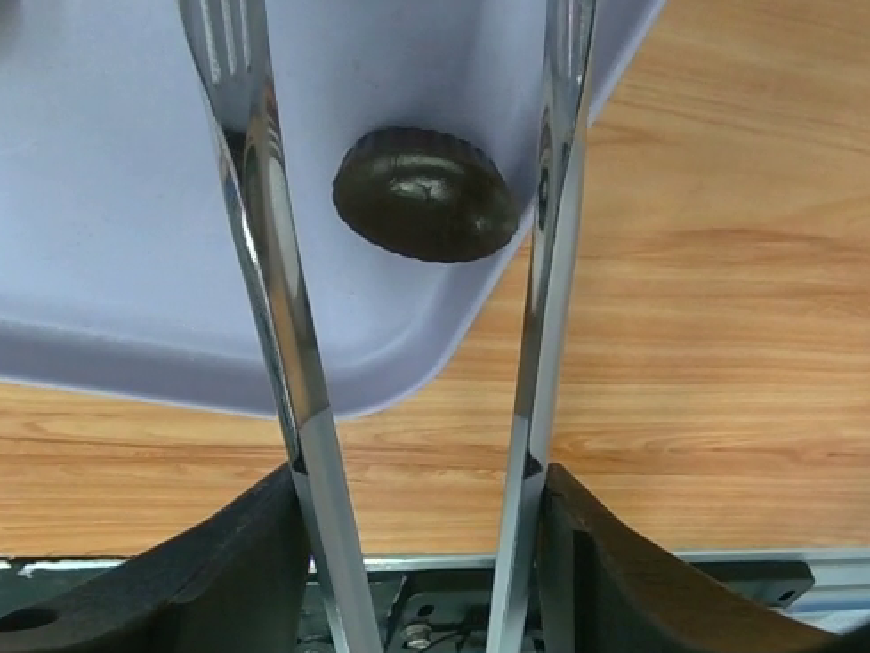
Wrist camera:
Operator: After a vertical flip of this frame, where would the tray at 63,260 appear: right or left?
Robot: left
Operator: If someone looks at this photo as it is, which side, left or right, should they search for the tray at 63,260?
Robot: left
